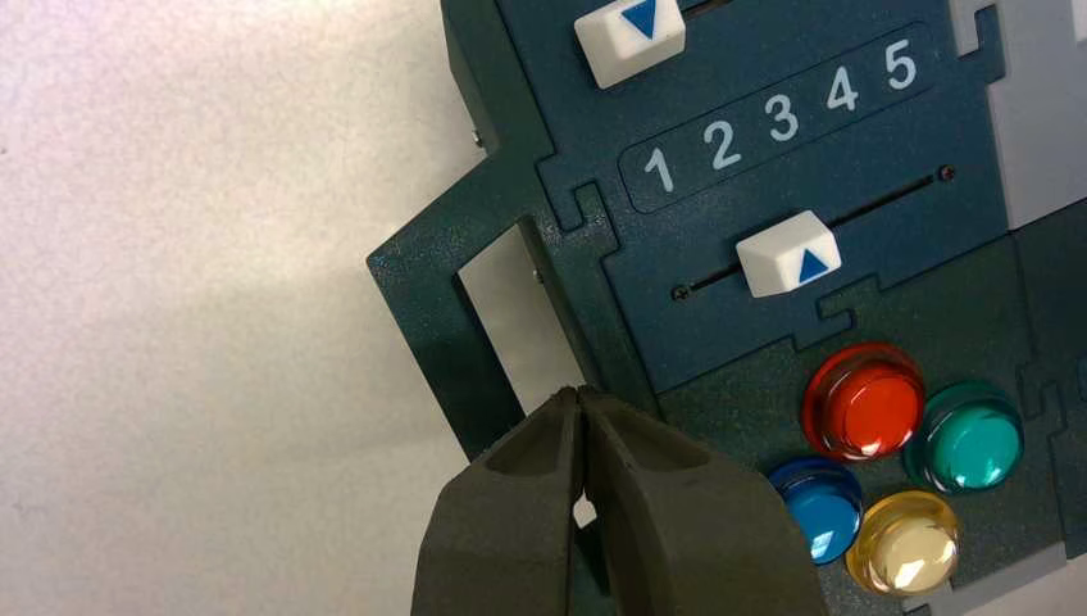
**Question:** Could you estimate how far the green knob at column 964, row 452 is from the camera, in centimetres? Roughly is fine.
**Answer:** 14 centimetres

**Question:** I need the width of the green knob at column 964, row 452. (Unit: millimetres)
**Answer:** 26 millimetres

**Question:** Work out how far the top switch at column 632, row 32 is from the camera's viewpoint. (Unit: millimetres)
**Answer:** 102 millimetres

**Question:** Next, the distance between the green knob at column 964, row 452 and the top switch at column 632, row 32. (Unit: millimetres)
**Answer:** 135 millimetres

